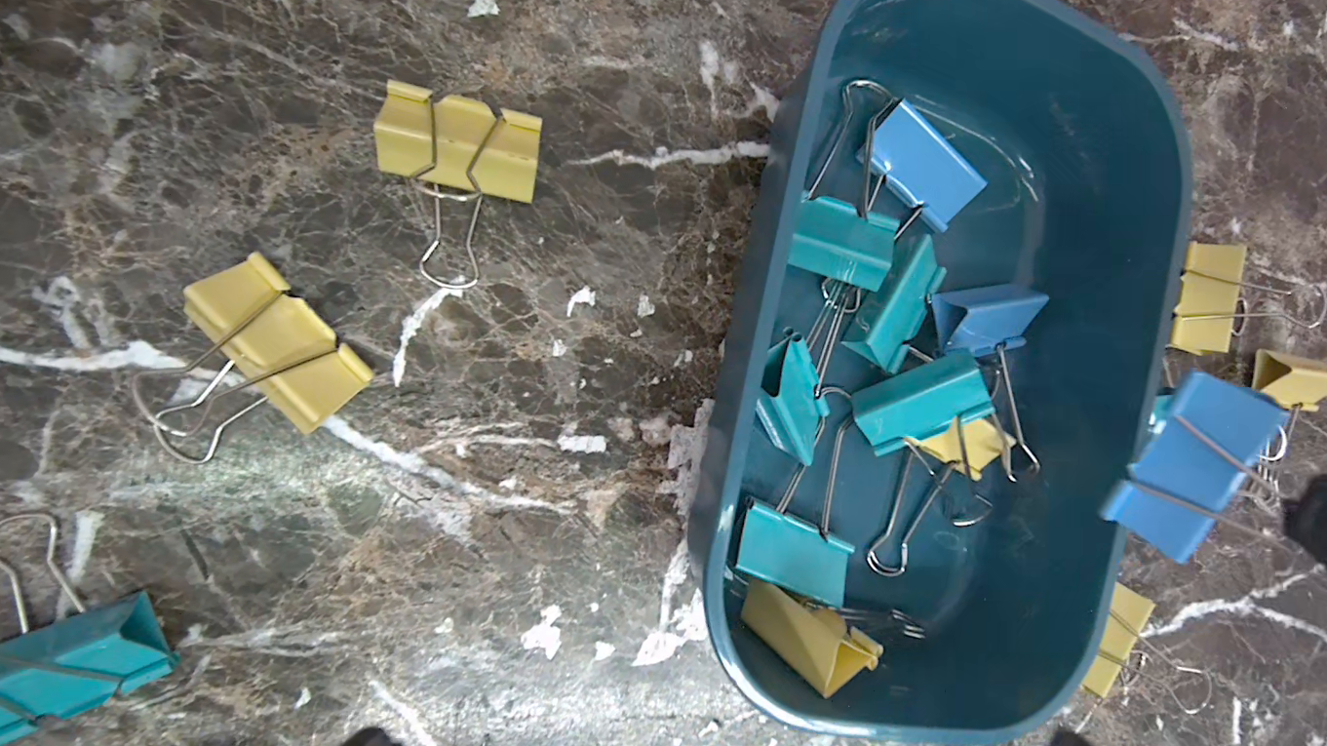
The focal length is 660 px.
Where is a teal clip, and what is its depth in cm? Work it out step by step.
Position in the image: (909, 405)
Edge pixels: (859, 426), (984, 379)
Apparent span = sqrt((984 - 859)^2 + (426 - 379)^2) = 134 px
Real span: about 5.2 cm
Depth = focal length * real span / apparent span = 660 * 5.2 / 134 = 25.6 cm
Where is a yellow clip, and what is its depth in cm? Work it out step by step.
Position in the image: (818, 645)
Edge pixels: (747, 593), (856, 674)
Apparent span = sqrt((856 - 747)^2 + (674 - 593)^2) = 136 px
Real span: about 4.9 cm
Depth = focal length * real span / apparent span = 660 * 4.9 / 136 = 23.8 cm
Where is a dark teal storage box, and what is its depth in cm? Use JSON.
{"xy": [1059, 108], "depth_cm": 26.7}
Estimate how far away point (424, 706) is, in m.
0.236
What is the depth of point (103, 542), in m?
0.205
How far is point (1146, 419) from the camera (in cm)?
24.5
